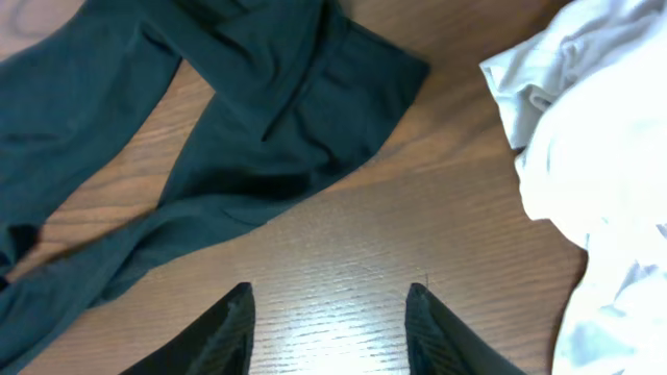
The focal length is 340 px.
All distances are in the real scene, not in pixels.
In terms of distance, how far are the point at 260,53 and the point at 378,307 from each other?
0.722 feet

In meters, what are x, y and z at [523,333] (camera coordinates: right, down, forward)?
(0.126, 0.097, 0.219)

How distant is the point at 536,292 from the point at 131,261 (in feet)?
1.046

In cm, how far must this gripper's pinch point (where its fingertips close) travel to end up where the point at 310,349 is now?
18.5

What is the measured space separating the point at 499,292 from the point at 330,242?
0.395 ft

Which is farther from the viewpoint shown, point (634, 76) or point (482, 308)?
point (482, 308)

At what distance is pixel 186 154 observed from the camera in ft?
0.956

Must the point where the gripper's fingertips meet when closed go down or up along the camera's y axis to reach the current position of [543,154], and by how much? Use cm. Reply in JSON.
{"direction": "up", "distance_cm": 5.2}

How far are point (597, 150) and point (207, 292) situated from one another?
0.284 m

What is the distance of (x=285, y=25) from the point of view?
0.272 metres

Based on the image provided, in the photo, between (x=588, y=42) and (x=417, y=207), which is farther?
(x=417, y=207)

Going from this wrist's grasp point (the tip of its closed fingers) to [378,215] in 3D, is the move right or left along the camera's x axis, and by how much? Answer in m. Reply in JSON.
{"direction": "right", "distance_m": 0.036}

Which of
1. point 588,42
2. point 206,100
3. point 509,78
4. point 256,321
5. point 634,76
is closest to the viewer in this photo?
point 634,76

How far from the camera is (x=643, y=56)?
0.515ft

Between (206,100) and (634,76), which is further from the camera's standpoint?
(206,100)

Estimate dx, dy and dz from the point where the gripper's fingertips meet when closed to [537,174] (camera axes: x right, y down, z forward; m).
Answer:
(0.120, -0.041, 0.099)

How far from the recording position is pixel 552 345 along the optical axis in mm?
215

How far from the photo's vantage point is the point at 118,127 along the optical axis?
1.025ft

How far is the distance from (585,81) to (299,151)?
0.182m

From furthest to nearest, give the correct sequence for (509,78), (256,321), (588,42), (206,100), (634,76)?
1. (206,100)
2. (256,321)
3. (509,78)
4. (588,42)
5. (634,76)

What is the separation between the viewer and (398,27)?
9.81 inches

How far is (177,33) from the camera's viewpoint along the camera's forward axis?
0.950 feet

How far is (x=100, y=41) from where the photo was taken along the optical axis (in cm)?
31.5

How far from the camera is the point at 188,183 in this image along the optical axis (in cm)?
28.9

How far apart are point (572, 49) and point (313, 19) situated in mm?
177

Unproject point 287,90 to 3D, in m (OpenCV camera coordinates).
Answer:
(-0.034, -0.076, 0.269)

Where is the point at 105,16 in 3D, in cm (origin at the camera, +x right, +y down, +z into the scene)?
(-21.3, -16.1, 31.7)
